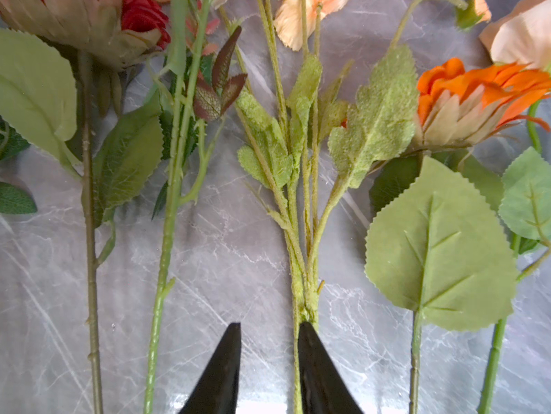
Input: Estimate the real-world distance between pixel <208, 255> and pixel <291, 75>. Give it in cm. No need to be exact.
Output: I get 14 cm.
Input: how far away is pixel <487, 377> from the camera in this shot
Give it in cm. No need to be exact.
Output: Somewhere near 16 cm.
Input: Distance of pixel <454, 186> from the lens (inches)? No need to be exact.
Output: The depth is 4 in.
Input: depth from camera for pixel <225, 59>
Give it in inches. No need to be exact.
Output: Pixel <225, 59> sits about 5 in away.
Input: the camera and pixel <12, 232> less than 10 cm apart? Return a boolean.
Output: false
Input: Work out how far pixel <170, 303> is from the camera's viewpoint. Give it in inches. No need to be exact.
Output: Somewhere near 6 in.
